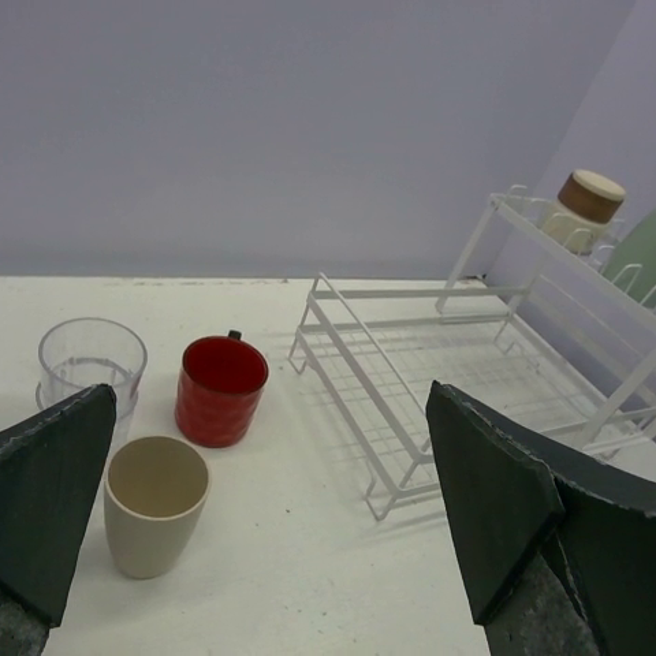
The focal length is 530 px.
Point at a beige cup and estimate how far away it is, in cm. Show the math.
Pixel: (157, 481)
Edges: (157, 436), (157, 574)
Size in pixels = 574 − 436 = 138 px
Physical size ≈ 11.0 cm
Depth = focal length × physical size ÷ size in pixels = 530 × 11.0 ÷ 138 = 42.2 cm
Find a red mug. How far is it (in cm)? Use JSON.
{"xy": [224, 372], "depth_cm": 58.7}
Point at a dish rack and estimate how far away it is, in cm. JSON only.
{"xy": [443, 334], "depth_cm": 86.7}
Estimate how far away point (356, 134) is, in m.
0.791
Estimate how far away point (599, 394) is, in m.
0.875
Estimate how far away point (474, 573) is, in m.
0.112
